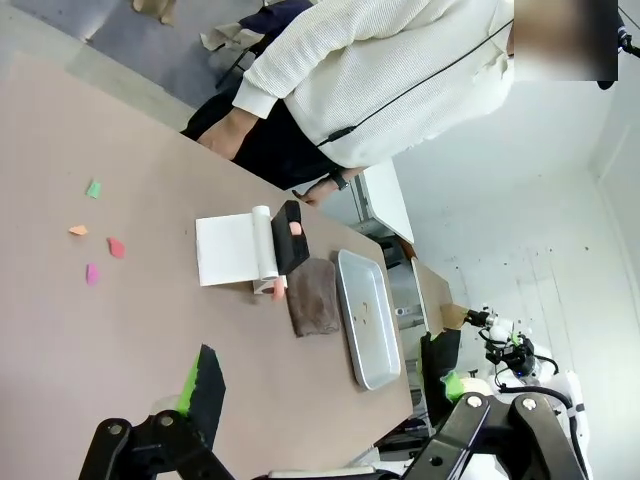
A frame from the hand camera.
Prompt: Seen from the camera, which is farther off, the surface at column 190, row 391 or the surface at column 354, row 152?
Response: the surface at column 354, row 152

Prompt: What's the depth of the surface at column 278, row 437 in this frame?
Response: 20.8 in

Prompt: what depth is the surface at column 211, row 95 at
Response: 84.0 in

